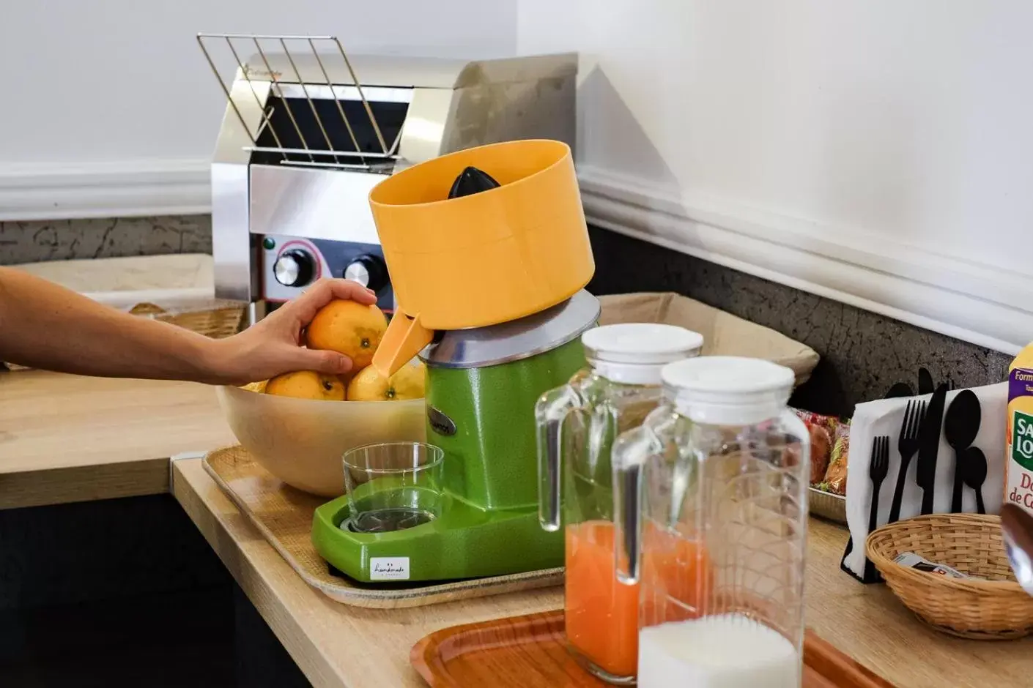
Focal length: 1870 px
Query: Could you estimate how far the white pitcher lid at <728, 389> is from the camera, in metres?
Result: roughly 1.241 metres
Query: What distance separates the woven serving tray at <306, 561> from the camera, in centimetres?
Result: roughly 161.2 centimetres
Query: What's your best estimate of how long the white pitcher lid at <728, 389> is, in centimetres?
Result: roughly 8.6 centimetres
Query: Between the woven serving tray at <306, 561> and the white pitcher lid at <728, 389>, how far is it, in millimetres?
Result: roughly 517 millimetres
